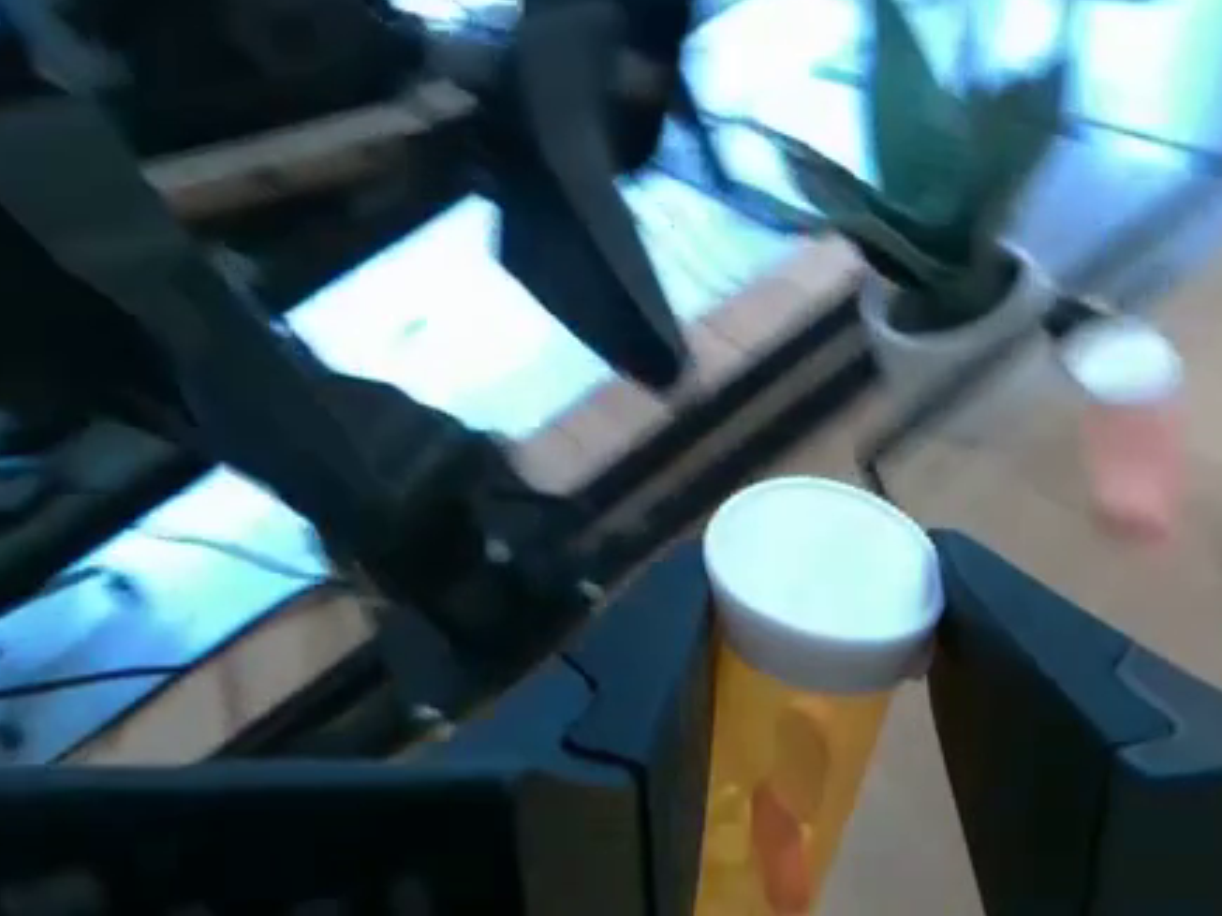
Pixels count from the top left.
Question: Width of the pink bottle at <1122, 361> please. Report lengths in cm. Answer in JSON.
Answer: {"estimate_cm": 2.8}

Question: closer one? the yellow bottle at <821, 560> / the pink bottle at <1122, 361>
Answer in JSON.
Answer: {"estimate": "yellow bottle"}

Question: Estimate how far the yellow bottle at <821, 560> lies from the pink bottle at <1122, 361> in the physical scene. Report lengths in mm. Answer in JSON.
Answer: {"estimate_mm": 176}

